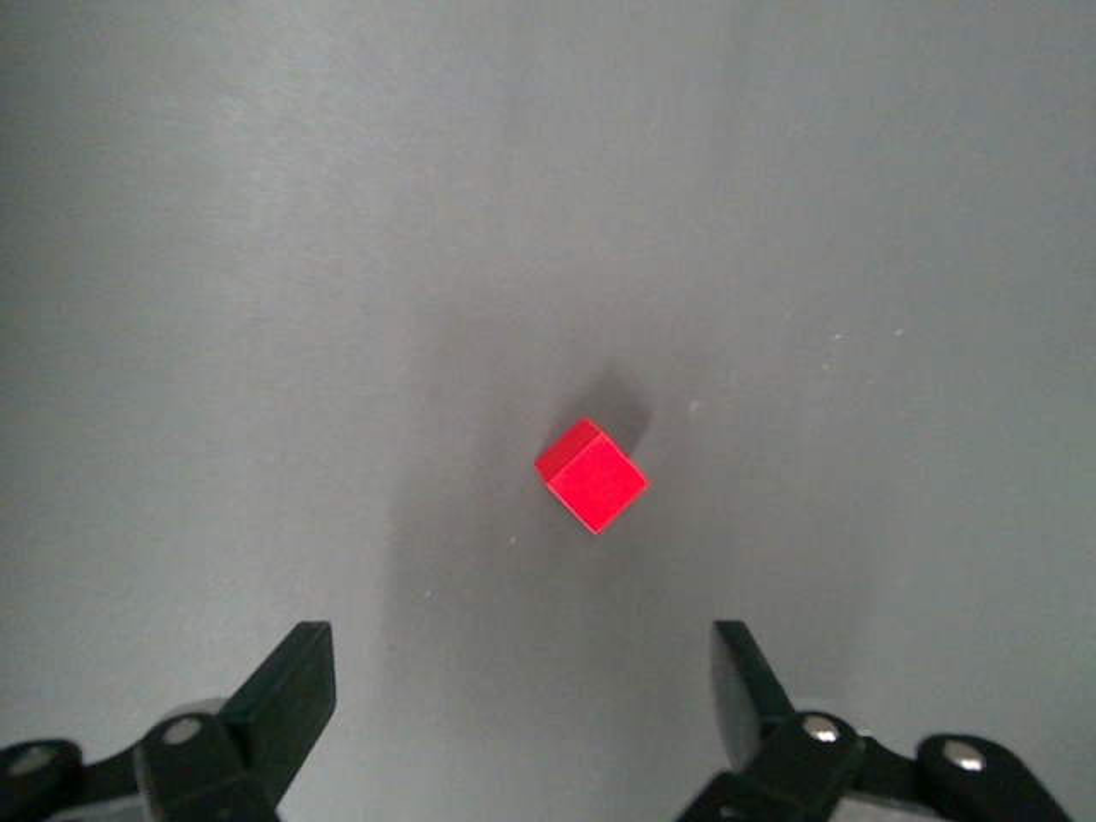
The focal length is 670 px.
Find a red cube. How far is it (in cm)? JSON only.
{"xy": [588, 471], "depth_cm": 29.4}
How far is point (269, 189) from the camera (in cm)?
28.3
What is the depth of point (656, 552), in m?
0.353
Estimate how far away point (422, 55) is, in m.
0.285
